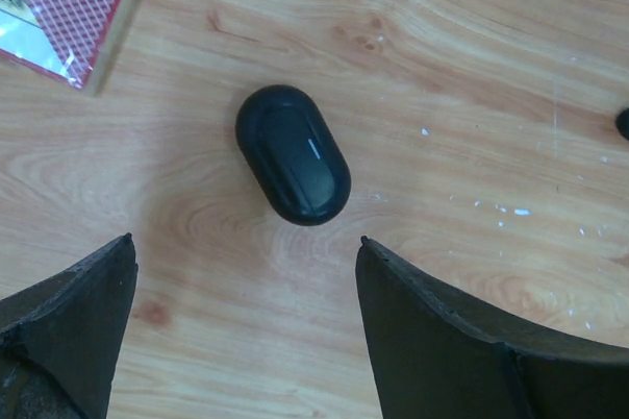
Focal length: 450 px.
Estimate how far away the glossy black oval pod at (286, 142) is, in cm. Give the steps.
Actual span: about 6.5 cm
Opposite edges: (259, 90), (327, 220)
Apparent span = sqrt((327 - 259)^2 + (220 - 90)^2) = 147 px
Depth = focal length * actual span / apparent span = 450 * 6.5 / 147 = 19.9 cm
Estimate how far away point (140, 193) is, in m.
0.212
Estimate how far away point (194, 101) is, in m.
0.211
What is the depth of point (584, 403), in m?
0.052
